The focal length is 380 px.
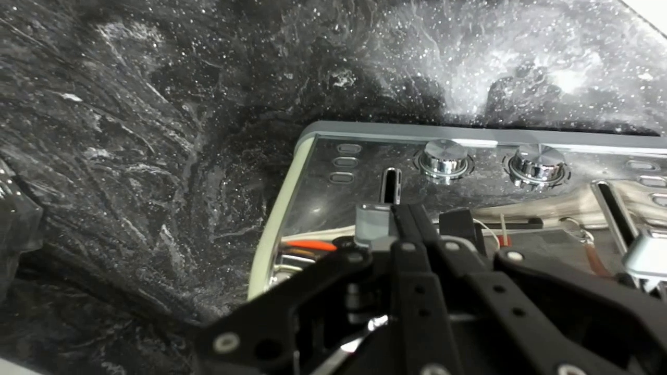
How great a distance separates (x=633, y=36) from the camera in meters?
0.238

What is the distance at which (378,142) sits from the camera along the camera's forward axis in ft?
0.884

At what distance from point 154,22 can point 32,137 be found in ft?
0.652

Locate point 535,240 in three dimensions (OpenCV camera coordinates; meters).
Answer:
(0.112, 0.029, 0.215)

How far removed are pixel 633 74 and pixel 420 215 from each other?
20.5 centimetres

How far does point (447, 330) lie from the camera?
0.263ft

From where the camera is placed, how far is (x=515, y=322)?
0.084 m

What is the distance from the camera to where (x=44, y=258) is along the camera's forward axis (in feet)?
1.620

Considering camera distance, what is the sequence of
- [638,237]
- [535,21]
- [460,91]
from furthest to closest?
[460,91]
[535,21]
[638,237]

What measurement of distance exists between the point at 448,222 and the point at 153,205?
1.015 feet

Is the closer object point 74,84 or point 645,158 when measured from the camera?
point 645,158

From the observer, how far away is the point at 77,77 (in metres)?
0.321

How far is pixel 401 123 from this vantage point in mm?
297

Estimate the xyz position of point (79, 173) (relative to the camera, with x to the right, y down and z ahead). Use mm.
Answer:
(-260, -16, 389)

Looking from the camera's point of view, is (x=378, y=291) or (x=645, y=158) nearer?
(x=378, y=291)

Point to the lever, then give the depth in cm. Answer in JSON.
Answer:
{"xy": [370, 225], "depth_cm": 17.9}

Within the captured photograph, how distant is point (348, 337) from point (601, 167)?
0.217 metres

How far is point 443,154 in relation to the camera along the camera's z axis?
24.7 cm
